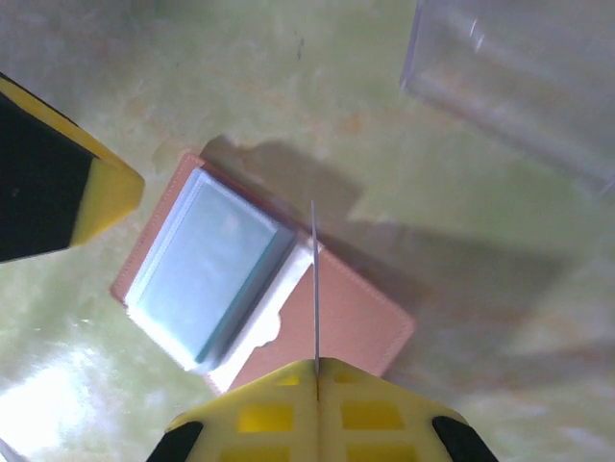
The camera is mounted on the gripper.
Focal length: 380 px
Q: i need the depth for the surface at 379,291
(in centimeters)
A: 18.9 centimeters
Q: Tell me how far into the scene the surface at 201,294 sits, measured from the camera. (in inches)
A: 8.0 inches
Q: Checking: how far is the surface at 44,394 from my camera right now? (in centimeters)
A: 26.0 centimeters
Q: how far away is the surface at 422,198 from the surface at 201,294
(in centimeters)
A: 12.7 centimeters
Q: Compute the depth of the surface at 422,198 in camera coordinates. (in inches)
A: 7.2 inches
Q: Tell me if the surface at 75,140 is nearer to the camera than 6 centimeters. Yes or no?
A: no
